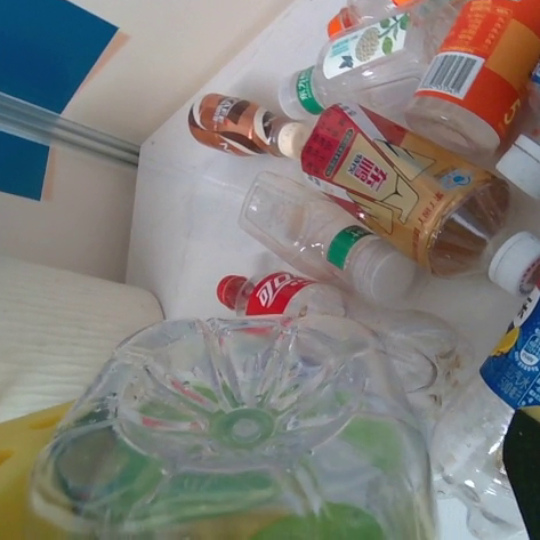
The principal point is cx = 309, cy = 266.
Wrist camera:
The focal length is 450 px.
Where in 3D space is the red label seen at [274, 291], relative to the camera? Use the camera axes x forward, y right, z down and give the answer in mm.
(332, -26, 19)
How would the fingertips need to move, in mm along the camera axes x forward, y right, z down, to reach the white-capped bottle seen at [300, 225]? Give x, y, z.
(238, -8, -64)
